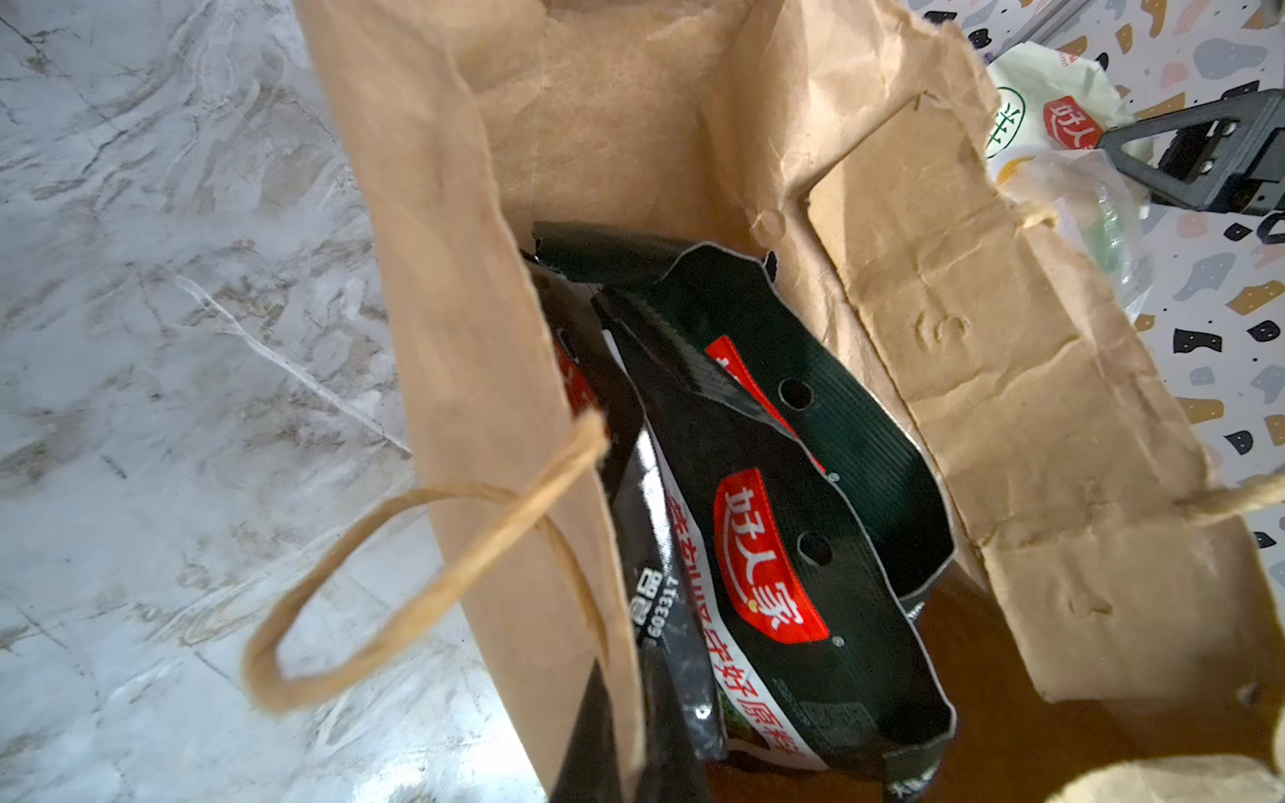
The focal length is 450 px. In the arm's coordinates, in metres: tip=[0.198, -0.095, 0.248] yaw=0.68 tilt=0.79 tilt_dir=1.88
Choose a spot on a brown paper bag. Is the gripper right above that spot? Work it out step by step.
Brown paper bag: pixel (970, 280)
Spot straight below the gripper: (517, 581)
Offset right in the picture: about 0.115 m
Offset up in the picture: about 0.104 m
Picture right, in the arm's axes = (cos(yaw), sin(yaw)) = (cos(0.68), sin(0.68)) = (0.778, 0.629)
Picture up, in the arm's axes = (-sin(yaw), cos(yaw)) = (-0.629, 0.778)
Move = offset right * picture right + offset up * picture up = 0.115 * (0.778, 0.629) + 0.104 * (-0.629, 0.778) = (0.024, 0.153) m
Target = tip + move = (0.198, -0.095) + (0.024, 0.153) = (0.222, 0.058) m
Length of the move = sqrt(0.024^2 + 0.153^2) = 0.155 m
Lined up (within 0.02 m)? 0.155 >= 0.02, so no
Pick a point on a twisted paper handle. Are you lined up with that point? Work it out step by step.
Twisted paper handle: pixel (278, 692)
Spot straight below the gripper: (517, 581)
Offset right in the picture: about -0.128 m
Offset up in the picture: about -0.053 m
Picture right, in the arm's axes = (cos(yaw), sin(yaw)) = (cos(0.68), sin(0.68)) = (0.778, 0.629)
Picture up, in the arm's axes = (-sin(yaw), cos(yaw)) = (-0.629, 0.778)
Move = offset right * picture right + offset up * picture up = -0.128 * (0.778, 0.629) + (-0.053) * (-0.629, 0.778) = (-0.066, -0.122) m
Target = tip + move = (0.198, -0.095) + (-0.066, -0.122) = (0.132, -0.217) m
Length of the move = sqrt((-0.066)^2 + (-0.122)^2) = 0.139 m
Lined up (within 0.02 m)? 0.139 >= 0.02, so no
